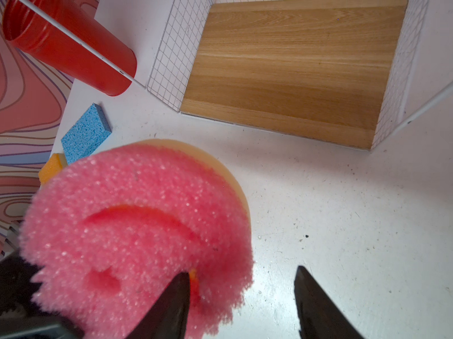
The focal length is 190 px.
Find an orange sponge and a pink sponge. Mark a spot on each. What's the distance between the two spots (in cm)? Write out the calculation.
Orange sponge: pixel (56, 164), depth ≈ 41.7 cm
Pink sponge: pixel (139, 215), depth ≈ 7.8 cm
Gap in the image plane ≈ 36.1 cm
Depth gap = 41.7 - 7.8 = 33.9 cm
Total distance = √(gap in the image plane² + depth gap²) = √(36.1² + 33.9²) = 49.5 cm
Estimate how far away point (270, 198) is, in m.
0.270
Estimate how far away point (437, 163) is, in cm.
21.2
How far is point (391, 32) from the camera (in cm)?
23.4
